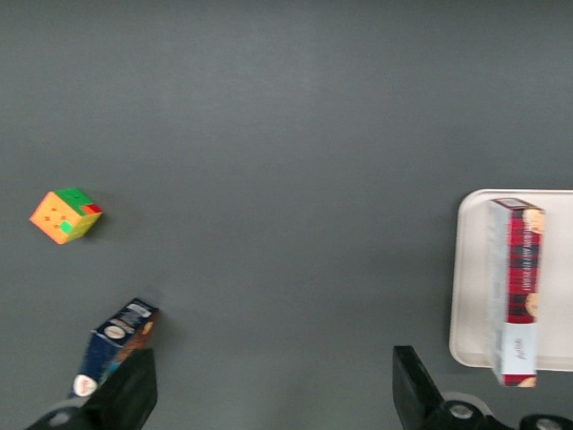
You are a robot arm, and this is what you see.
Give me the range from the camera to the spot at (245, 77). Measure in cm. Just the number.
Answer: 57.9
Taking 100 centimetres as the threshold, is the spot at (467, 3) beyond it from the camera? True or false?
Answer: false
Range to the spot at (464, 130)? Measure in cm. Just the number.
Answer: 54.9
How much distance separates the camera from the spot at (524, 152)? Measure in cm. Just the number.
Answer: 54.3
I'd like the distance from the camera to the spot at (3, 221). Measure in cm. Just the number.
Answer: 67.4
